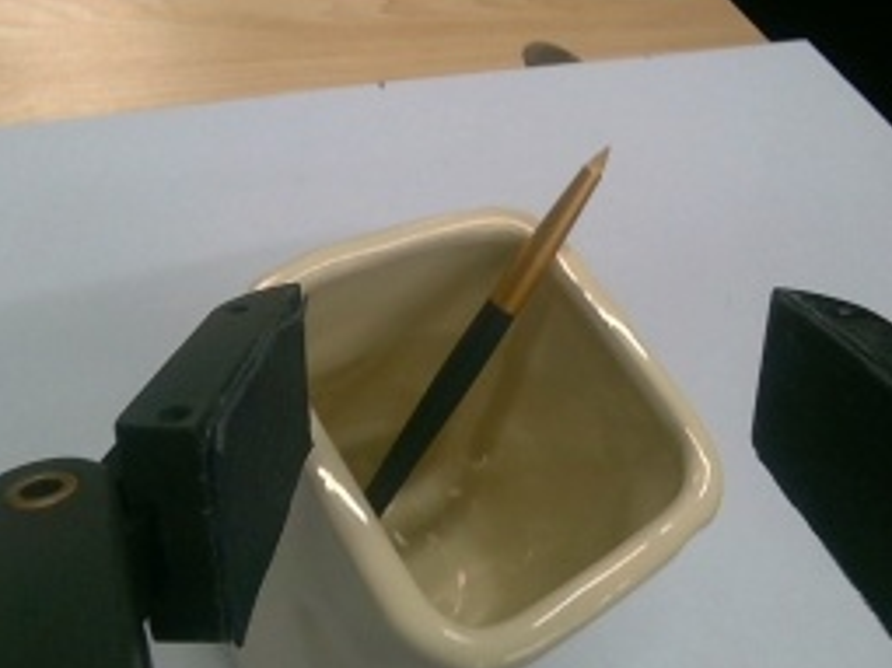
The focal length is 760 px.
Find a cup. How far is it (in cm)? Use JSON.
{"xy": [557, 494], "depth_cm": 19.4}
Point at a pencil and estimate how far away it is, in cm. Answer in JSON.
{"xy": [491, 323], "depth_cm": 16.1}
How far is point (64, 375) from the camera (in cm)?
22.4
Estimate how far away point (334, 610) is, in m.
0.125
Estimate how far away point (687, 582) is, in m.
0.270
